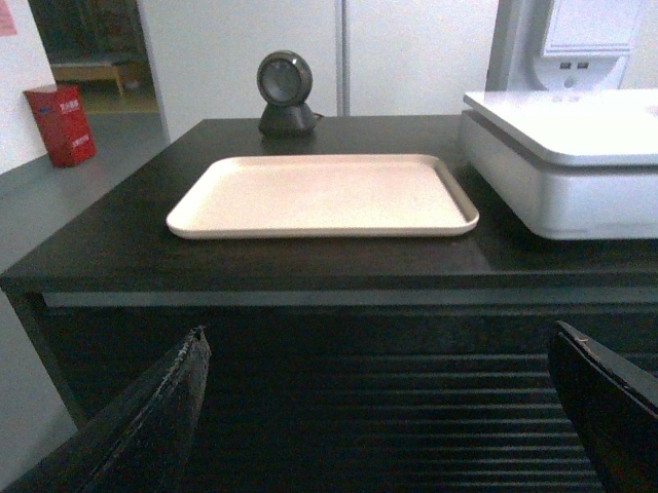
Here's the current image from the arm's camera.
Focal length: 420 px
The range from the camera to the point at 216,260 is 14.1 inches.
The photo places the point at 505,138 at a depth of 16.1 inches.
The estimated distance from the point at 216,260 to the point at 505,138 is 11.9 inches.
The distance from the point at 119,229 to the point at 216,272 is 5.8 inches.
